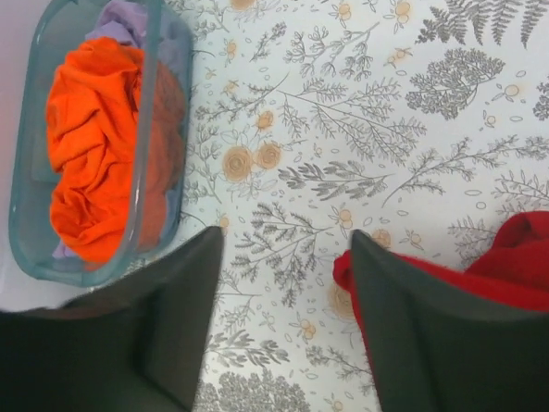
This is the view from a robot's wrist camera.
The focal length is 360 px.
**Question:** What distance separates the red cloth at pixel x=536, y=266 from the camera?
**Answer:** The red cloth sits about 225 mm away.

**Question:** Relative to the hand, does the fern-printed table cover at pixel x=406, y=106 fall on the left or right?
**Answer:** Right.

**Question:** How far does the hand need to go straight ahead to be even with the fern-printed table cover?
**Answer:** Around 177 mm to go.

**Question:** Where does the red cloth sit laterally compared with the fingertips?
**Answer:** I'd say 157 mm right.

